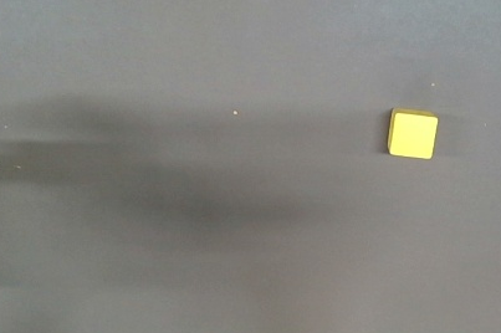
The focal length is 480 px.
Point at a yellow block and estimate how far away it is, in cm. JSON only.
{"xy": [412, 134], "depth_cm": 56.0}
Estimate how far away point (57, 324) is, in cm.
74.1
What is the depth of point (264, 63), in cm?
59.2
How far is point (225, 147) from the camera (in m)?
0.630
